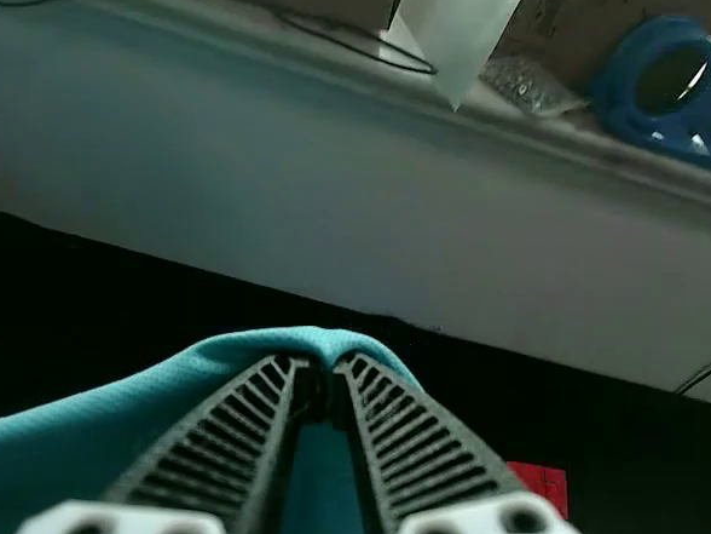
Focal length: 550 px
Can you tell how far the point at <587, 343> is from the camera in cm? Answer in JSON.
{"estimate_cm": 59.5}
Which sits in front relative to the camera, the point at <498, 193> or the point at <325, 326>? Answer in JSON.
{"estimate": "point at <498, 193>"}
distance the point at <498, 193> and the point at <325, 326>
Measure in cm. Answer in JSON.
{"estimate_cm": 21.7}
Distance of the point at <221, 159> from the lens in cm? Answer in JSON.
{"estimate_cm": 50.1}
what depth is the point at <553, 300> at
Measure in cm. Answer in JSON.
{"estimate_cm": 56.3}
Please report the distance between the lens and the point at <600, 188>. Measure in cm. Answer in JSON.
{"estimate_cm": 47.5}
